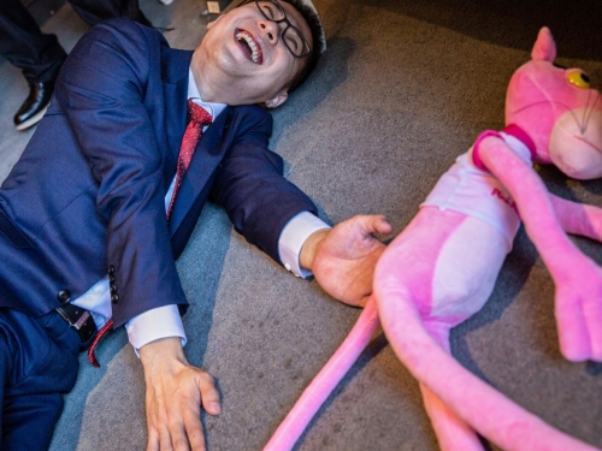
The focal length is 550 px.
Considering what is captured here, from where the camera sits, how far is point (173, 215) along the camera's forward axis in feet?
3.41

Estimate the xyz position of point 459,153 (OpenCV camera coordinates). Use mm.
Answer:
(267, -123, 945)

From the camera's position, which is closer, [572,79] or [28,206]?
[572,79]

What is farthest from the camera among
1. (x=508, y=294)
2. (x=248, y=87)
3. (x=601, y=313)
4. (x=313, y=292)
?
(x=248, y=87)

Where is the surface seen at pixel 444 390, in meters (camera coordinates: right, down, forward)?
(0.16, 0.18, 0.62)

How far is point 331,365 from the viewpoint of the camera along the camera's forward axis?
76 centimetres

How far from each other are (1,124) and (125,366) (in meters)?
1.26

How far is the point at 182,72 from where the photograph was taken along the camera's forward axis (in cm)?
110

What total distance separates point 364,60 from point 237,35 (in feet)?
1.03

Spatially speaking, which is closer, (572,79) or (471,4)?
(572,79)

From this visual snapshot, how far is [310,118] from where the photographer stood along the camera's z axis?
3.94 feet

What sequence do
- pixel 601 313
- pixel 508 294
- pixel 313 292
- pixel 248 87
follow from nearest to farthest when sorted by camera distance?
pixel 601 313, pixel 508 294, pixel 313 292, pixel 248 87

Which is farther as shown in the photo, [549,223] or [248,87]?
[248,87]

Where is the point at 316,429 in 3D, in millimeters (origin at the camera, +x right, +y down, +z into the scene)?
(20, 283, 766)

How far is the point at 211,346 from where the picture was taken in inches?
36.7

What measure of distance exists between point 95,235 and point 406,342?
0.61m

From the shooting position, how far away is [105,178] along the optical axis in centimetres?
95

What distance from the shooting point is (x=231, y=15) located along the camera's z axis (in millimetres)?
1076

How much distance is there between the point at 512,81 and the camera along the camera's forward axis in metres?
0.82

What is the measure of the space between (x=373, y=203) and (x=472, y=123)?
0.72 ft

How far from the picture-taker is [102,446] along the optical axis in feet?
2.93

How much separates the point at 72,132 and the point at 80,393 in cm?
50

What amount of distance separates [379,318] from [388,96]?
1.81 feet
